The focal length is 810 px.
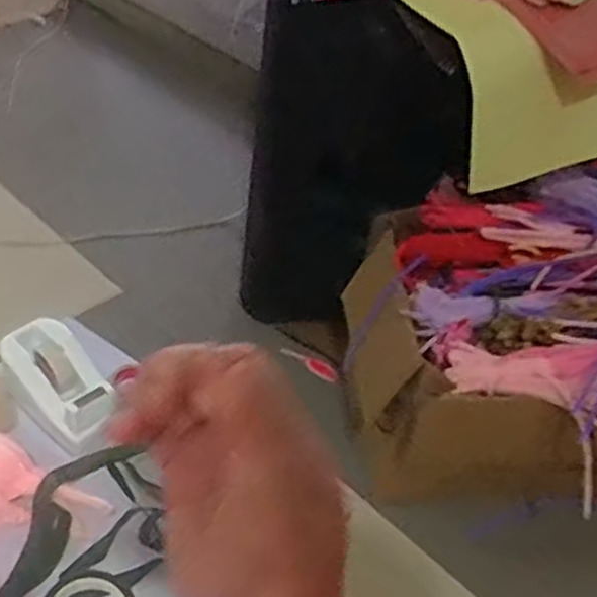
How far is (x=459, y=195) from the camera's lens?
1.269 metres

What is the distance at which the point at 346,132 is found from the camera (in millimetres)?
1347

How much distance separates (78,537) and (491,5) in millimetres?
864

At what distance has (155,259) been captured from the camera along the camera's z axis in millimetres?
1826

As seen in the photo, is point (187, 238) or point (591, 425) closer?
point (591, 425)

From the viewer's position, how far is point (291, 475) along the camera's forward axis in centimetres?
26.8

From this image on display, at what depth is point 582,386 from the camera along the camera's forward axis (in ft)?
3.519

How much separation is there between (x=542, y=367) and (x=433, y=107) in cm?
38.9

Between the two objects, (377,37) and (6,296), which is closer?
(377,37)

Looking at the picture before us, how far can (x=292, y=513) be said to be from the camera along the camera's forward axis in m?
0.260

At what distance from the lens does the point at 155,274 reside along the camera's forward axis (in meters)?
1.827

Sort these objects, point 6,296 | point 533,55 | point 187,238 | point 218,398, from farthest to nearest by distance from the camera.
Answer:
point 187,238
point 6,296
point 533,55
point 218,398

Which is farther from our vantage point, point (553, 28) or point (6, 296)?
point (6, 296)

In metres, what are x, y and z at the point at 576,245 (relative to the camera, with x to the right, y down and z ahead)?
(0.378, -0.068, 1.203)

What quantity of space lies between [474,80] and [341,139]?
303mm

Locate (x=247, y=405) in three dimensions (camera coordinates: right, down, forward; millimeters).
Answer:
(-17, 36, 269)

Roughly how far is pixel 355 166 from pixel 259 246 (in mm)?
304

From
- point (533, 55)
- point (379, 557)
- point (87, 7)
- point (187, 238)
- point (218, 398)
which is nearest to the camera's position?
point (218, 398)

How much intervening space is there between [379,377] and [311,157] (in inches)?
16.97

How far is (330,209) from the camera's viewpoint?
4.933ft

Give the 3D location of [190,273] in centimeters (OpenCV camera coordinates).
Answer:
(-24.5, -5.5, 182.4)

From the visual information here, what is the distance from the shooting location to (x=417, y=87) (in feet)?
3.907

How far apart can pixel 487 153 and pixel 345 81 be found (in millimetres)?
236
